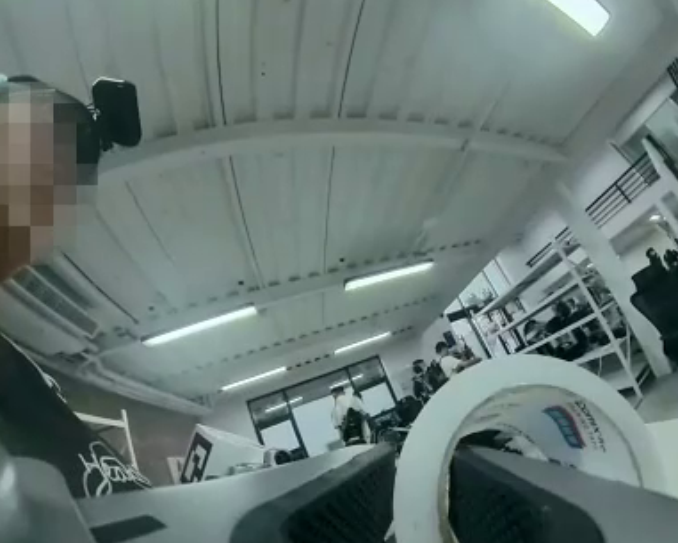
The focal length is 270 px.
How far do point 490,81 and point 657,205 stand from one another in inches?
228.15

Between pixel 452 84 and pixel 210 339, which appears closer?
pixel 452 84

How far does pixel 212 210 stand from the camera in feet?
6.345

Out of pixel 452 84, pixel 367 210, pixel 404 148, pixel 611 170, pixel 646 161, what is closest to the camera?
pixel 452 84

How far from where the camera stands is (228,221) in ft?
6.755

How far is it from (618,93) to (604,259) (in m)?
1.650

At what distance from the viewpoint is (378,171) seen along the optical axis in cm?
206.2

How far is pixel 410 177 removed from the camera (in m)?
2.183

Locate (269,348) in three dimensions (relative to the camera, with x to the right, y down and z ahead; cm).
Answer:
(-111.0, 115.4, 419.9)

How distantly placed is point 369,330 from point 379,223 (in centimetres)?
231.6

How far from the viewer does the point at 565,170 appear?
212.9cm

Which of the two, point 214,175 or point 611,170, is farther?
point 611,170

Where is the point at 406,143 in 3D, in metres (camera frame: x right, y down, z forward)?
(0.418, -0.894, 1.753)

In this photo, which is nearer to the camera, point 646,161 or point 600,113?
point 600,113

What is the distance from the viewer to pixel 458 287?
4.159 meters

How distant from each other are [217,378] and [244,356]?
0.626m

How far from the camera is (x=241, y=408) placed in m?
4.450

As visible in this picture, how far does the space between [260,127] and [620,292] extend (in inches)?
127.75

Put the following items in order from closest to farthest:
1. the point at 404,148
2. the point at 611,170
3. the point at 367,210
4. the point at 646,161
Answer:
the point at 404,148 → the point at 367,210 → the point at 646,161 → the point at 611,170

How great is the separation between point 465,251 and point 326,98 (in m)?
2.817

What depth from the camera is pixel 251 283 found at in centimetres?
278.0

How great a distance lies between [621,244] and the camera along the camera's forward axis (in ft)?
13.346

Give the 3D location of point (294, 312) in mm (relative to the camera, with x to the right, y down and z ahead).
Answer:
(-578, 513, 3524)
